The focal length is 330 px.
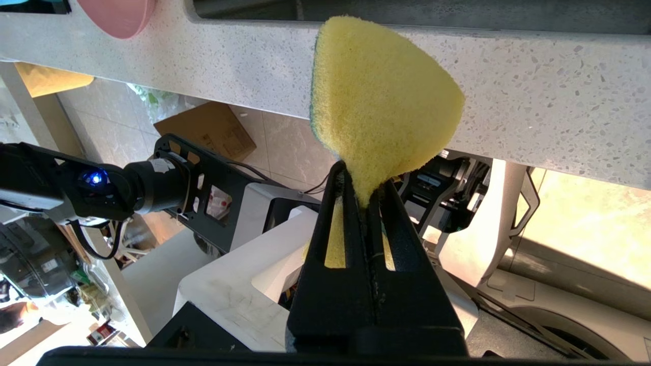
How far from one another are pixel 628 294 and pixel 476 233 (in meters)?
0.556

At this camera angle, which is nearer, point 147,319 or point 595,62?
point 595,62

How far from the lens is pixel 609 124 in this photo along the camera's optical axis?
0.232m

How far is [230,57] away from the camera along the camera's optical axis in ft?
1.301

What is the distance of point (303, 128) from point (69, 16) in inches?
40.67

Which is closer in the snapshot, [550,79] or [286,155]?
[550,79]

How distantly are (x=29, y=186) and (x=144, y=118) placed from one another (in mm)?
2003

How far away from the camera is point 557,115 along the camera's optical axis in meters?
0.246

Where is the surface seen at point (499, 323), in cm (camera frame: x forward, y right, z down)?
(38.0, 20.2, 16.1)

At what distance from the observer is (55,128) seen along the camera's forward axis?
2772mm

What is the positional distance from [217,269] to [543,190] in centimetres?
113.5

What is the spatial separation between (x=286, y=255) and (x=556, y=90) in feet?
0.947

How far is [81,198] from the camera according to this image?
1.374ft

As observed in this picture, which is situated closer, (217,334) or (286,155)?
(217,334)

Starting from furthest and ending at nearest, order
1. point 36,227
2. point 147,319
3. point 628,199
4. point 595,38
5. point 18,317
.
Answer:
point 18,317 > point 147,319 > point 36,227 > point 628,199 > point 595,38

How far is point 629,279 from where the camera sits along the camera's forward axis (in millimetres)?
1046

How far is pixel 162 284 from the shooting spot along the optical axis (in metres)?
1.712

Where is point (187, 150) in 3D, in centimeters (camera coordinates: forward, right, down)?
(57.1, -24.2, -6.0)

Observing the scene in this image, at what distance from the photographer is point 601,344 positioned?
36.23 inches

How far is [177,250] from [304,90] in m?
1.888

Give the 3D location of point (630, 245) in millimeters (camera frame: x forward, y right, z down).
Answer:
(1009, 943, 188)

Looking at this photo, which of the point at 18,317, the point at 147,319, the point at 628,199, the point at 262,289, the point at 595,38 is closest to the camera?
the point at 595,38

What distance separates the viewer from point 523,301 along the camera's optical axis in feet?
3.649
